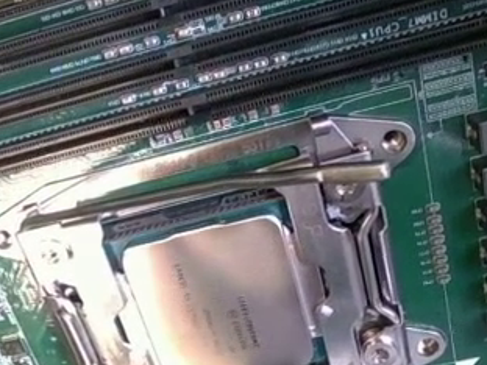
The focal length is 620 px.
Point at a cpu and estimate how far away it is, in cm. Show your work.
Pixel: (217, 295)
Endpoints: (143, 322), (300, 286)
Span in the image = sqrt((300 - 143)**2 + (322 - 286)**2) = 161 px
True span ~ 3.9 cm
Distance from the camera = focal length * true span / span in the image = 620 * 3.9 / 161 = 15.0 cm
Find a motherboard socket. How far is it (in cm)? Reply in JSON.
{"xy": [356, 255], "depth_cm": 14.3}
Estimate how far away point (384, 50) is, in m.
0.13
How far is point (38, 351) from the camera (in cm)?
16.4
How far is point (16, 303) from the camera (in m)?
0.16
